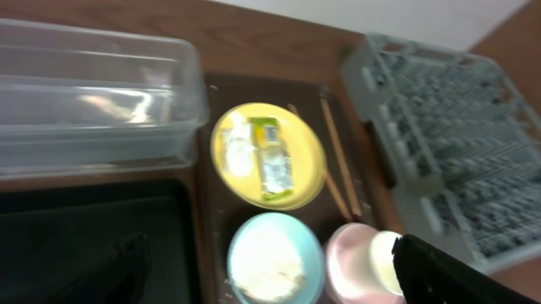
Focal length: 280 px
> To get my fingers lined up with the yellow plate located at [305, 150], which way and how far do I move sideways in inches?
right 2.2 in
> how much further forward from the jaw tips to the yellow plate
(in inches)
13.9 in
